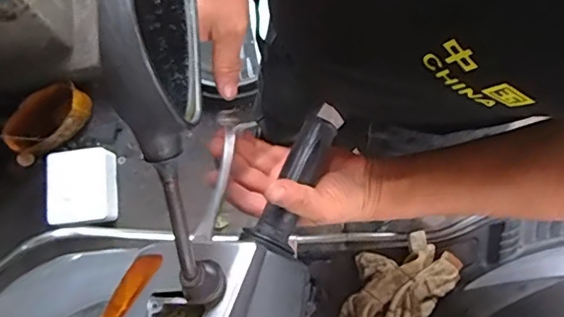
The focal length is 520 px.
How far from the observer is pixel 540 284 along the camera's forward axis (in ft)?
2.761

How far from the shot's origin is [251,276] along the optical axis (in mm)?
388

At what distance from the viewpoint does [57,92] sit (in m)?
1.442

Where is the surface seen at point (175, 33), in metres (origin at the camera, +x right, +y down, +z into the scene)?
(-0.063, -0.074, 0.306)

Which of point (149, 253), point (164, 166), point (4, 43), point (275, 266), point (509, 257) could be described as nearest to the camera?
point (164, 166)

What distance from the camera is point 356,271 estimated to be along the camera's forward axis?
3.503ft

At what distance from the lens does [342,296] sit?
1.062 metres

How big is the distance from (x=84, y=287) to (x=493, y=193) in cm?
51.4

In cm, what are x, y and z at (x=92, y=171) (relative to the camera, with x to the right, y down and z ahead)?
(-51.7, 3.4, 145.2)

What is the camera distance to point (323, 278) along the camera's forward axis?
1.078 m

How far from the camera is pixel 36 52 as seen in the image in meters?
1.300

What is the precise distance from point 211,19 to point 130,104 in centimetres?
16.4

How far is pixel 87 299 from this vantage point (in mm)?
656

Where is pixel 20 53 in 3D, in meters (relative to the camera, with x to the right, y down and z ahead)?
(-0.651, -0.262, 1.304)

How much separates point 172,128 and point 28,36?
113.8 centimetres

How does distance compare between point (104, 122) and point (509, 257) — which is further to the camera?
point (104, 122)

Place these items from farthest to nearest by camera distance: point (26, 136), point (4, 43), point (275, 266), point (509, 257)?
point (26, 136), point (4, 43), point (509, 257), point (275, 266)

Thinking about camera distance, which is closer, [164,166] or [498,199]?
[164,166]

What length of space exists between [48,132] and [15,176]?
0.502ft

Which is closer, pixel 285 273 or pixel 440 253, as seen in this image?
pixel 285 273

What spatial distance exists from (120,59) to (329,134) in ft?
0.759

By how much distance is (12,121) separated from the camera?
1413mm

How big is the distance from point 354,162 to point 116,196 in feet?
3.565
